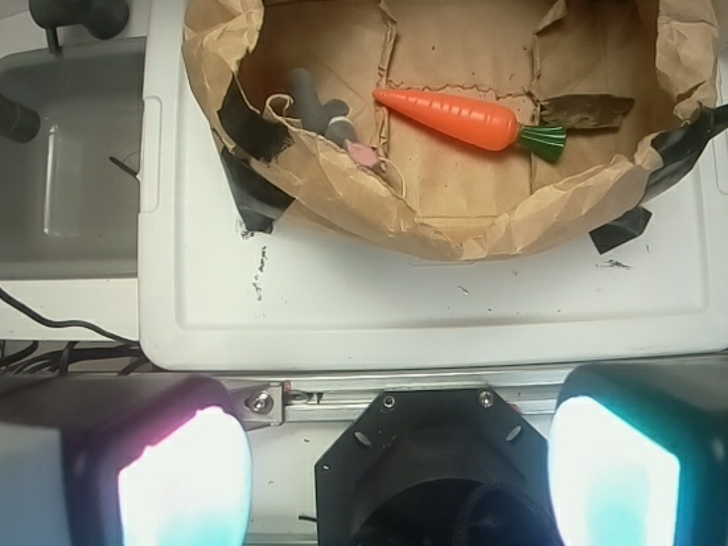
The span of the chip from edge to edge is 0.022 metres.
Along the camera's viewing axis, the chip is 0.275 metres out.
